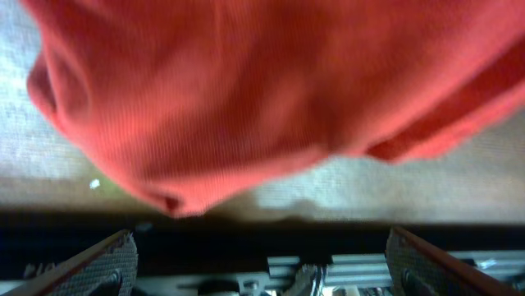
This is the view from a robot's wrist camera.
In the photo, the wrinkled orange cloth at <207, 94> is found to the left of the gripper.
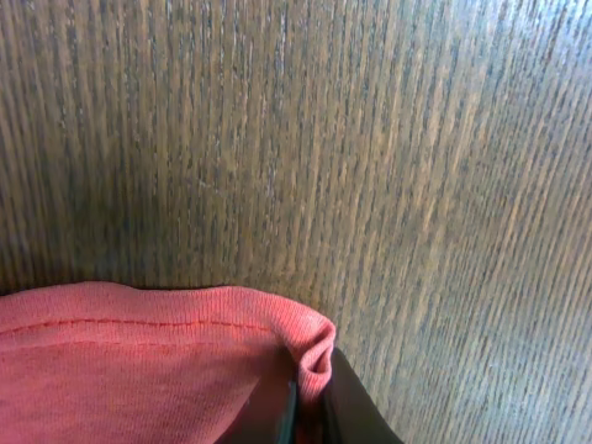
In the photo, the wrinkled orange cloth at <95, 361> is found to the left of the gripper.
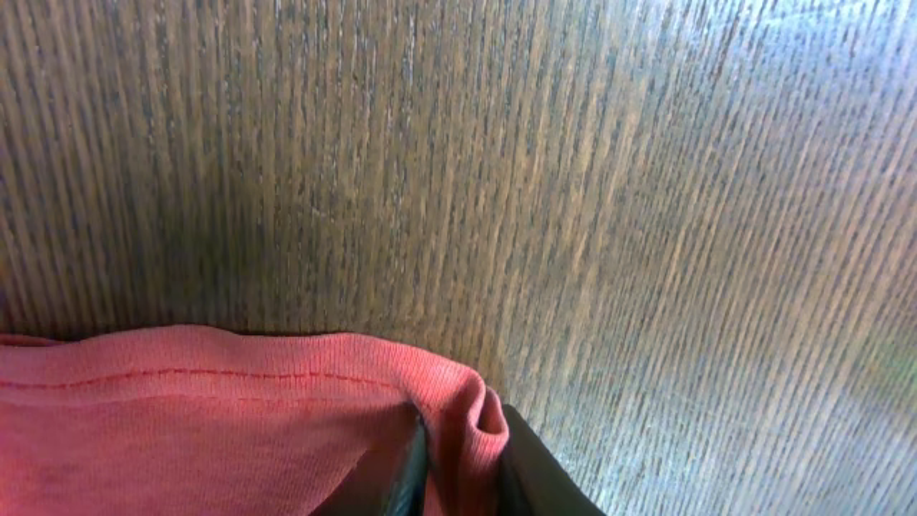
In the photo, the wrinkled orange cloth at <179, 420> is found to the left of the gripper.
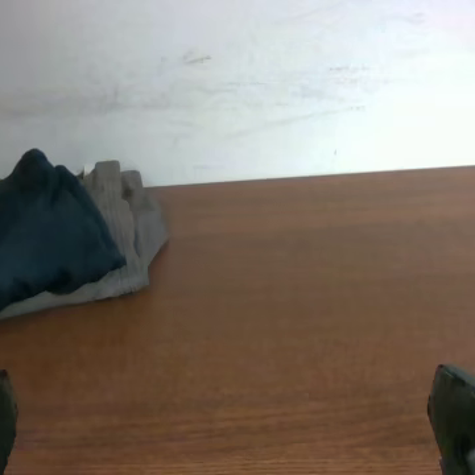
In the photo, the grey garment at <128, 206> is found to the left of the gripper.
